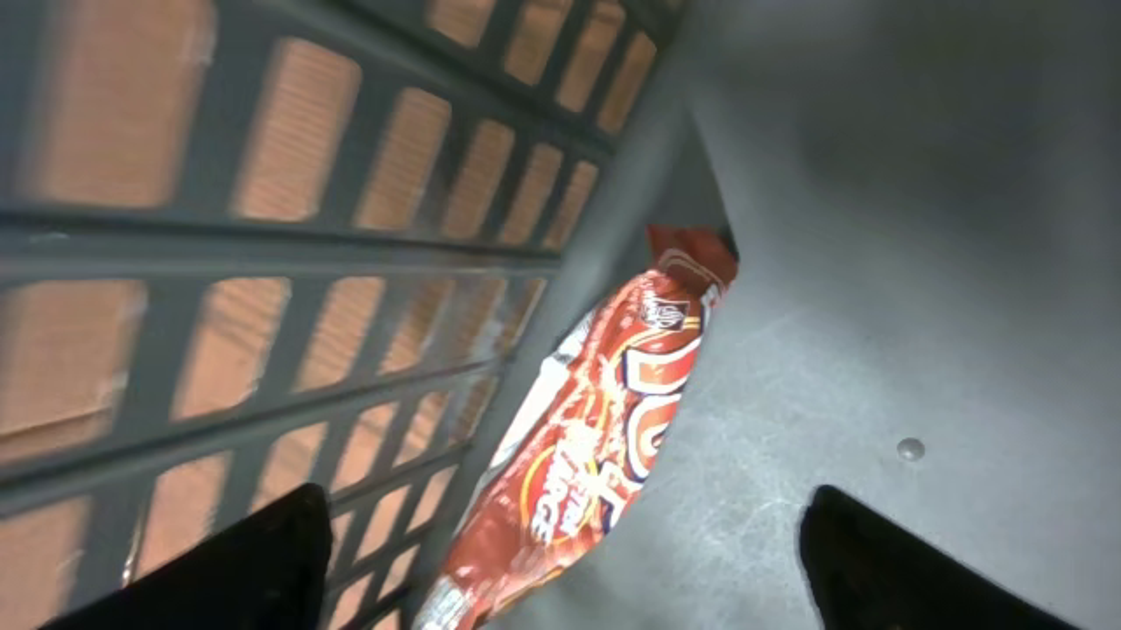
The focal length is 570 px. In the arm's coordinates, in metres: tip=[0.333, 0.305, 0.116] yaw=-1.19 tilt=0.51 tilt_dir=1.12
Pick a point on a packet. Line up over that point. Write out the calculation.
Packet: at (578, 448)
Going straight down, the gripper lands at: (645, 419)
Gap right in the image ≈ -0.023 m
Gap up in the image ≈ -0.014 m
Image right, in the arm's axes = (cos(yaw), sin(yaw)) = (cos(-1.19), sin(-1.19)) = (0.372, -0.928)
Image up, in the arm's axes = (-sin(yaw), cos(yaw)) = (0.928, 0.372)
Move = gap right × image right + gap up × image up = -0.023 × (0.372, -0.928) + (-0.014) × (0.928, 0.372) = (-0.022, 0.016) m
Target = tip + move = (0.333, 0.305) + (-0.022, 0.016) = (0.311, 0.321) m
Distance to move = √((-0.022)² + 0.016²) = 0.027 m
Already lined up (within 0.02 m)? 0.027 ≥ 0.02, so no
